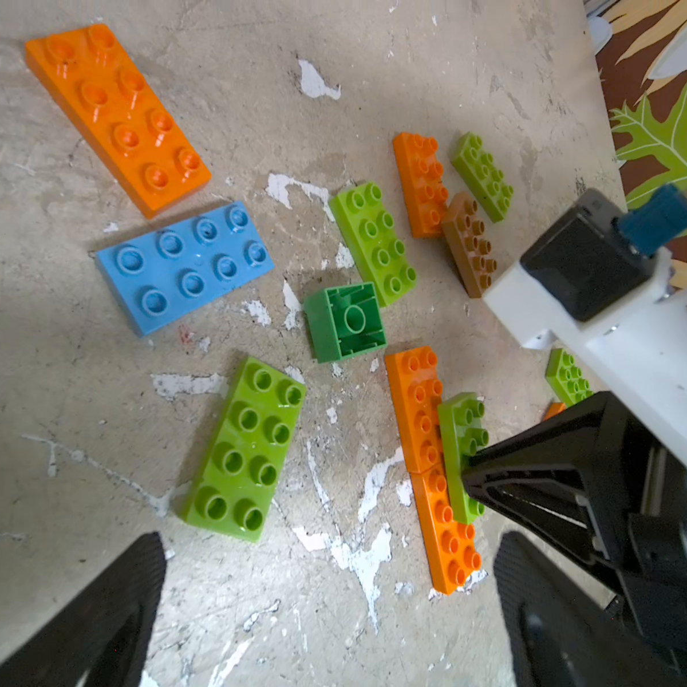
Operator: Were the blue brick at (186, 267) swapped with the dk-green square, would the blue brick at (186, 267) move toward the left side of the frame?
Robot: No
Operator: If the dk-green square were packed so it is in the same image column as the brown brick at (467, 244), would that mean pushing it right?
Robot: Yes
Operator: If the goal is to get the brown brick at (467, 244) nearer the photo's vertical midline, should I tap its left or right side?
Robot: Right
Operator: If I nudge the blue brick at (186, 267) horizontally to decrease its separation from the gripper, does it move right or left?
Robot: Right
